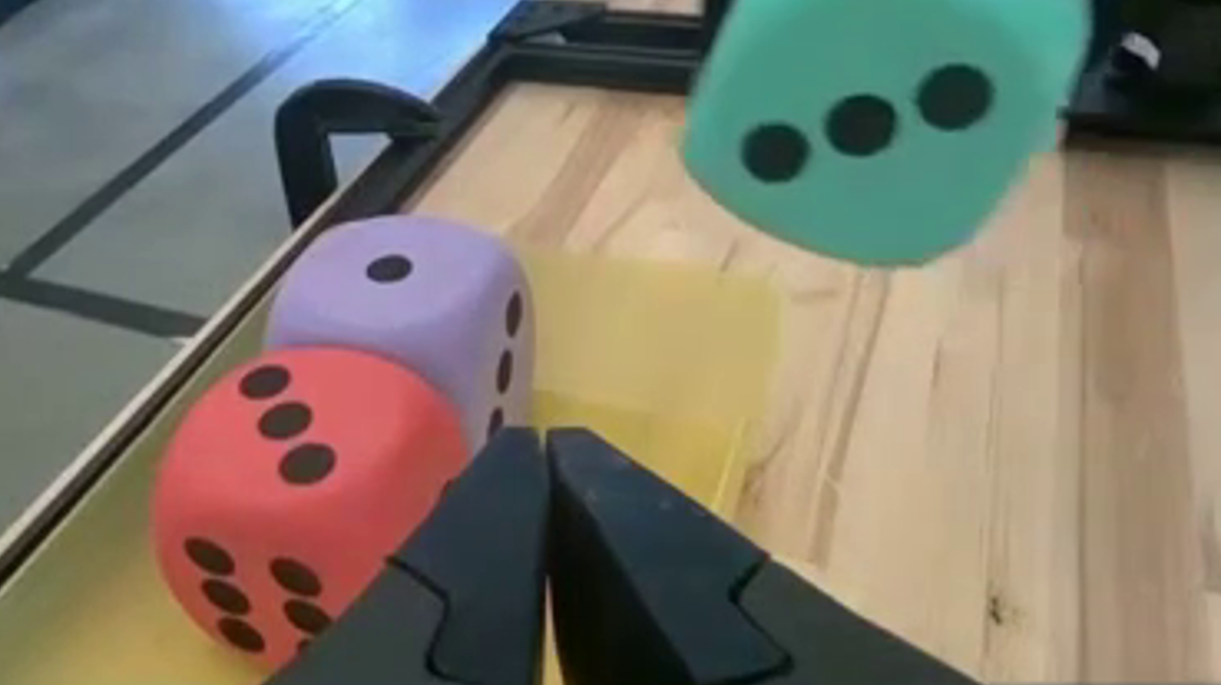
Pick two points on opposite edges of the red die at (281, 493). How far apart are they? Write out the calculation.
True span ~ 9.8 cm
Edge pixels: (185, 608), (389, 365)
Span in pixels = sqrt((389 - 185)**2 + (608 - 365)**2) = 317 px
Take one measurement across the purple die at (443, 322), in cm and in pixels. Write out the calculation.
True span ~ 9.3 cm
Edge pixels: (305, 253), (529, 365)
Span in pixels = sqrt((529 - 305)**2 + (365 - 253)**2) = 250 px
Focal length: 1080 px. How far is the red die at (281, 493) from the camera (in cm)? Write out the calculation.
Depth = focal length * true span / span in pixels = 1080 * 9.8 / 317 = 33.4 cm
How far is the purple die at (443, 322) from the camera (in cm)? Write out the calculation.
Depth = focal length * true span / span in pixels = 1080 * 9.3 / 250 = 40.2 cm
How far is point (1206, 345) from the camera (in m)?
0.42
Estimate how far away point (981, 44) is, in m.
0.24
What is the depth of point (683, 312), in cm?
46.4
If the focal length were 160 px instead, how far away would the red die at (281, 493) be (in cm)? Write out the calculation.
Depth = focal length * true span / span in pixels = 160 * 9.8 / 317 = 4.9 cm
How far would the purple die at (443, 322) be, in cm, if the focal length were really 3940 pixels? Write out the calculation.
Depth = focal length * true span / span in pixels = 3940 * 9.3 / 250 = 146.6 cm
